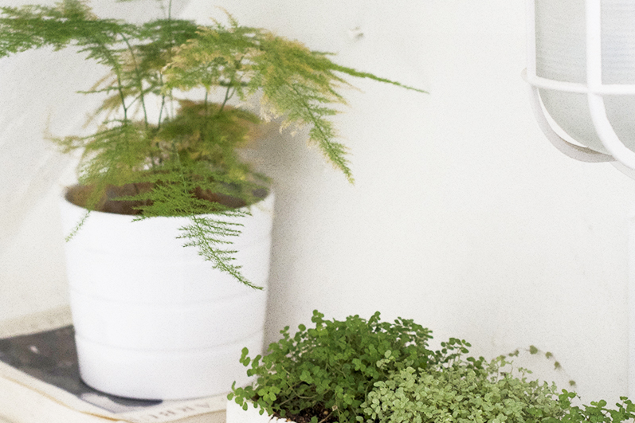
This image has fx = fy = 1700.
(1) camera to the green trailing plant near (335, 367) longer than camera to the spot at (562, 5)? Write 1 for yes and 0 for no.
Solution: 1
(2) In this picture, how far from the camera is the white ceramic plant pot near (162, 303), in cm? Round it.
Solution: 106 centimetres
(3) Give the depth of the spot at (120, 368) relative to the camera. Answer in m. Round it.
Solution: 1.09 metres
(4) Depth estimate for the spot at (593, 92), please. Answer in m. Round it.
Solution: 0.80 metres
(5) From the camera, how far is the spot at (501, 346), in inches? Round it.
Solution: 41 inches
